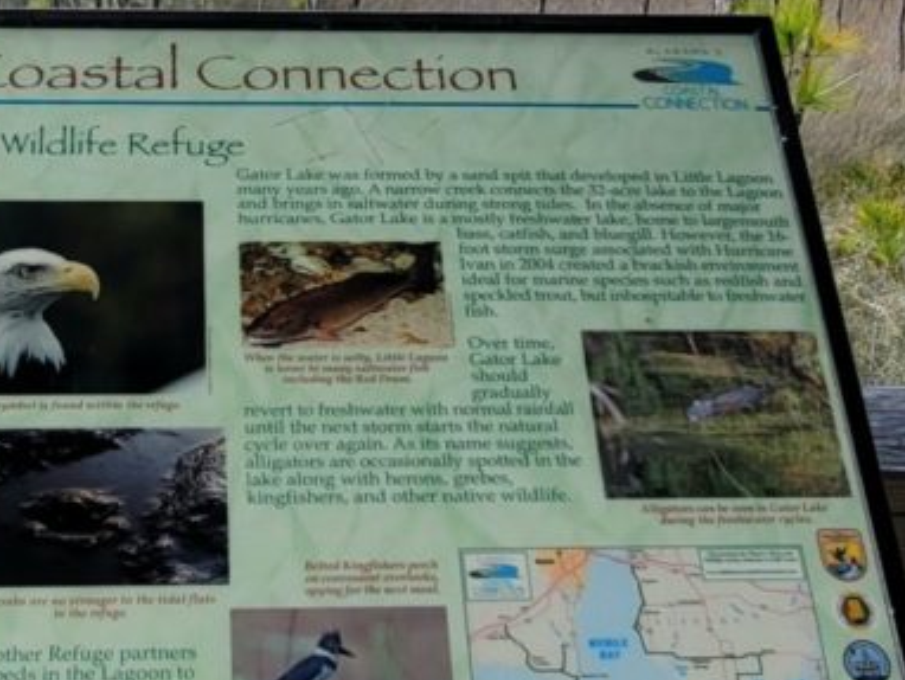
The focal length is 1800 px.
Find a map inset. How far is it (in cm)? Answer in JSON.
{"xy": [645, 648], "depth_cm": 115.4}
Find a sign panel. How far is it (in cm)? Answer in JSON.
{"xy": [188, 425], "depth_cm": 119.1}
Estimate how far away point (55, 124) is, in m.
1.29
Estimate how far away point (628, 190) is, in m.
1.29
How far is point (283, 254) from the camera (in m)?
1.25
